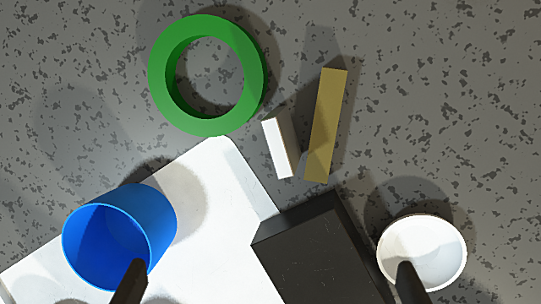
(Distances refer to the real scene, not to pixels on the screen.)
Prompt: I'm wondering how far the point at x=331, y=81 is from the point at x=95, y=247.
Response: 0.301 metres

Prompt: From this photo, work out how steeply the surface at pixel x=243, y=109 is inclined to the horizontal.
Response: 0 deg

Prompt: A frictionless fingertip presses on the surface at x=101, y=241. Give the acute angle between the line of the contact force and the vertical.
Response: 86 deg

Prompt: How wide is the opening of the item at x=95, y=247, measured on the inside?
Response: 0.090 metres

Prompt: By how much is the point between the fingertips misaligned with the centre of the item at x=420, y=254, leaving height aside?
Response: 0.154 metres

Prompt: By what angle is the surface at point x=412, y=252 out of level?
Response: 0 deg

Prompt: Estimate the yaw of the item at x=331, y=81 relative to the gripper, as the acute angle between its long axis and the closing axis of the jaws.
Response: 83 deg

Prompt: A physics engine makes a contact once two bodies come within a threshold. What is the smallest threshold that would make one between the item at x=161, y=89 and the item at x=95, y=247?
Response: 0.081 metres

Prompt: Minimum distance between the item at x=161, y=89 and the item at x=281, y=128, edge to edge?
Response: 0.013 metres

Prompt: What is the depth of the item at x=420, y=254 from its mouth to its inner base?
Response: 0.018 metres

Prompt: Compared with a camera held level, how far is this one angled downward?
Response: 73 deg

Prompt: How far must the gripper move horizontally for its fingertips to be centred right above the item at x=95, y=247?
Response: 0.220 metres

